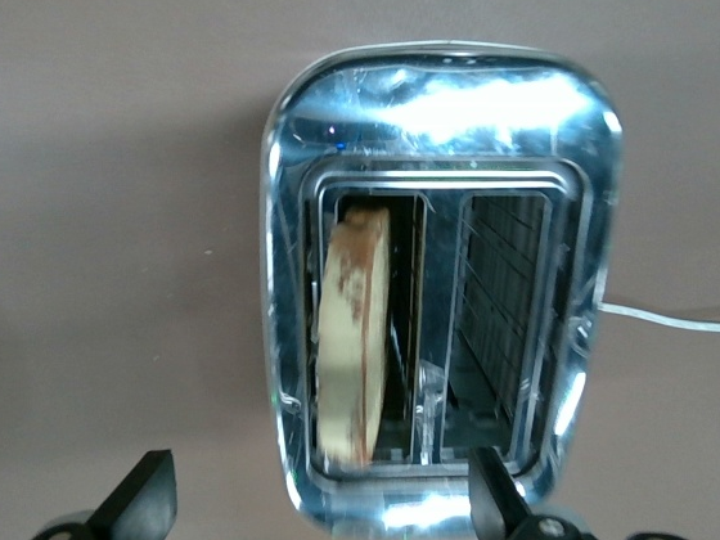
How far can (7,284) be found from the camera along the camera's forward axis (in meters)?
0.398

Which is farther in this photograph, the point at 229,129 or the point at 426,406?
the point at 229,129

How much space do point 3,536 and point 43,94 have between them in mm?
434

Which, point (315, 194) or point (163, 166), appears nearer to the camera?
point (315, 194)

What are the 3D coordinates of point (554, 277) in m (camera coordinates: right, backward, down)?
(0.087, -0.224, 0.003)

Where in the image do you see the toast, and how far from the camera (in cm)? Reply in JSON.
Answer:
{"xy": [355, 338], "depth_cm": 18.2}

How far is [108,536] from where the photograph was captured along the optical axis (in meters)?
0.111

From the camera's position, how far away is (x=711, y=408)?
46.8cm

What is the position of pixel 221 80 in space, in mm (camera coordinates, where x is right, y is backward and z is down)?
(-99, -354, -135)

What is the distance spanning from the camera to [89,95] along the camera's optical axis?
0.354 meters

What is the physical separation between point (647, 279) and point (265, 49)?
0.357 m

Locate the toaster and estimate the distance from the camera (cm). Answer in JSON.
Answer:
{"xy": [442, 108], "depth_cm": 19.0}

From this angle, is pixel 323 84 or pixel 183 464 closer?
pixel 323 84

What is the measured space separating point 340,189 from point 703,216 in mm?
352

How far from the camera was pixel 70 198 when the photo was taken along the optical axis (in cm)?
37.7

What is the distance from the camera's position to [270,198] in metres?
0.203

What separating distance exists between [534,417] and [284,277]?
0.144 metres

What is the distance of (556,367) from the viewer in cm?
23.7

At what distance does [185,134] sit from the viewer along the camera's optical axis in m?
0.365
